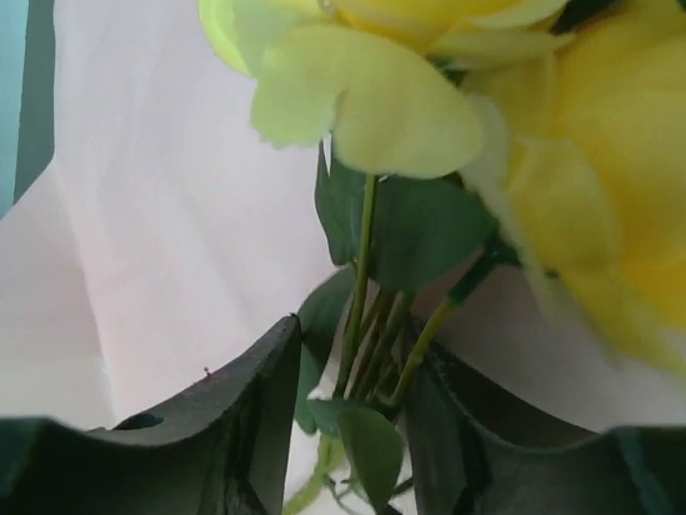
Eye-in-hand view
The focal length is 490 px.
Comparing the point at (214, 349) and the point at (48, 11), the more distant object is the point at (48, 11).
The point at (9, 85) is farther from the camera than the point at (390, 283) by 12 in.
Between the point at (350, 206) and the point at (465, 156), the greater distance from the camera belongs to the point at (350, 206).
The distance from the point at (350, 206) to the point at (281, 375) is 2 in.
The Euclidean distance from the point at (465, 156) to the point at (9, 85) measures 19 in.
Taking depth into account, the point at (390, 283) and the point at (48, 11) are 14 in apart.
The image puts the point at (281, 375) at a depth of 4 in.
